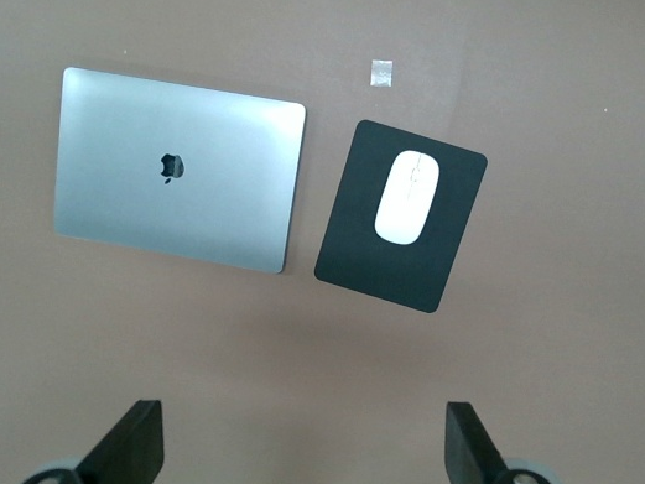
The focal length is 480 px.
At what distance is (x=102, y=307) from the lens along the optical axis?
0.645 meters

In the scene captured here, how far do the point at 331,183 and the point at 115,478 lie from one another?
0.487 metres

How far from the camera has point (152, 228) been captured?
60.6cm

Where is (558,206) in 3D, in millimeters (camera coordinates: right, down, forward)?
(284, -43, 565)

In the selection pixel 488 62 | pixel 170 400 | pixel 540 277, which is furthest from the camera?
pixel 170 400

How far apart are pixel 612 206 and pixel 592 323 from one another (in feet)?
0.485

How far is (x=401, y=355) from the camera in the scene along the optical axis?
61.8 centimetres

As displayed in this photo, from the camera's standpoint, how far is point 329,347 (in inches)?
24.60

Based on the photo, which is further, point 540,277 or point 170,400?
point 170,400

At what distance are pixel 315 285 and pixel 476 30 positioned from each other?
1.177 feet

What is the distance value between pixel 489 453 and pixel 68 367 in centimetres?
68.3

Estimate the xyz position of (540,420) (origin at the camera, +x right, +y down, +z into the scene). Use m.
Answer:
(0.283, 0.231, 0.615)

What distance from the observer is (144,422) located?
0.140 metres

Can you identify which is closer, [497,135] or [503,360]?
[497,135]

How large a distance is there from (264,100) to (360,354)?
33.9cm

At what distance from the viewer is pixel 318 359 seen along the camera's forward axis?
0.629 meters

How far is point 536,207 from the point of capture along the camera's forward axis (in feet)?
1.864

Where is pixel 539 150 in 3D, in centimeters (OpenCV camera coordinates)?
(25.7, -10.8, 55.6)

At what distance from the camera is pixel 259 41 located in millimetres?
565

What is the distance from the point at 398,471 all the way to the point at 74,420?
0.453m

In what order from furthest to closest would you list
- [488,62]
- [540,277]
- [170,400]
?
1. [170,400]
2. [540,277]
3. [488,62]

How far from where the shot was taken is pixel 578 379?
0.601m

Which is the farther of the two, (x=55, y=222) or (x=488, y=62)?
(x=55, y=222)
